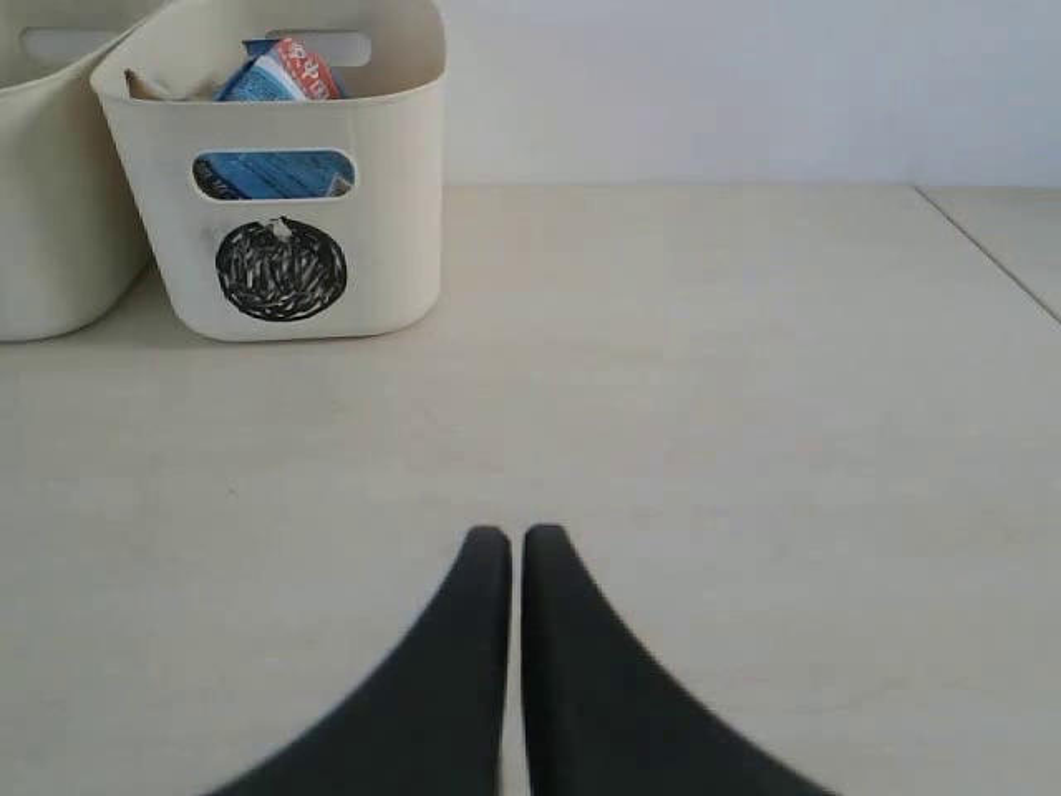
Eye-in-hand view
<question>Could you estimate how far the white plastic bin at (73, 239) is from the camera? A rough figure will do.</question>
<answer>I'd say 45 cm.</answer>
